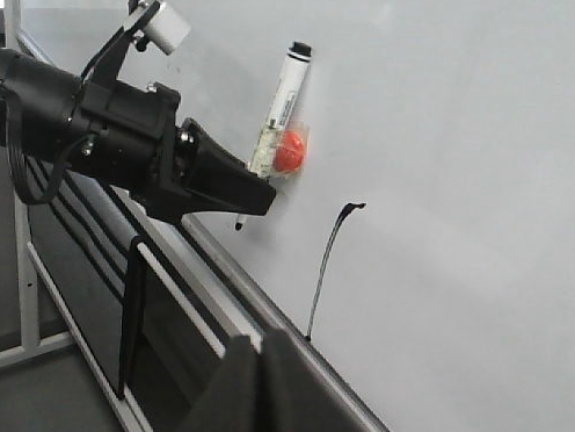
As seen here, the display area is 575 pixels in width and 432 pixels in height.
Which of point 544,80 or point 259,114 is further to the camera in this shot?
point 259,114

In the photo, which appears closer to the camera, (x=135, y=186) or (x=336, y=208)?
(x=135, y=186)

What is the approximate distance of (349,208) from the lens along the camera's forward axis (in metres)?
0.361

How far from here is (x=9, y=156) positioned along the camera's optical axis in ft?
0.991

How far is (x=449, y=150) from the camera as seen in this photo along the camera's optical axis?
0.295m

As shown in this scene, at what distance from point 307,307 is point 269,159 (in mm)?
113

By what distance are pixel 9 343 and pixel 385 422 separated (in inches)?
43.35

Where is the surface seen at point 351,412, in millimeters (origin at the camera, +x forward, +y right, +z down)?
(391, 44, 134)

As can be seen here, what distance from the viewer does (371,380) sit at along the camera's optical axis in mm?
377

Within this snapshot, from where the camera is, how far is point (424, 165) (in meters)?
0.309

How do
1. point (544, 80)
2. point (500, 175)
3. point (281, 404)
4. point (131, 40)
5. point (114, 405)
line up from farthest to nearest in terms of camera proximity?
point (114, 405), point (131, 40), point (500, 175), point (544, 80), point (281, 404)

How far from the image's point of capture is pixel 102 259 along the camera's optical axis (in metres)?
0.743

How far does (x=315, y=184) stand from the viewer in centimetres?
38.2

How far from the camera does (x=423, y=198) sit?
0.314 m

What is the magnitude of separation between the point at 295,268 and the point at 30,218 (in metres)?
0.756

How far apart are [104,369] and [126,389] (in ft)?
0.189

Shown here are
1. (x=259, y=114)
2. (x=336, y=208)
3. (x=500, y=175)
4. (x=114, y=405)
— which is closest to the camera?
(x=500, y=175)

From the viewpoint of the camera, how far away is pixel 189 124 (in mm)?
348

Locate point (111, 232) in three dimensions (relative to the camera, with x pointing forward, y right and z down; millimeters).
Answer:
(696, -218, 21)

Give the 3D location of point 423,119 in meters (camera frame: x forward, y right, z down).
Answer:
(0.304, 0.072, -0.051)

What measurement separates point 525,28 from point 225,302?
1.109 feet

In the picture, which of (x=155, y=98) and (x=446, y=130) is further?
(x=155, y=98)

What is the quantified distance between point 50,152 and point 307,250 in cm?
18.1
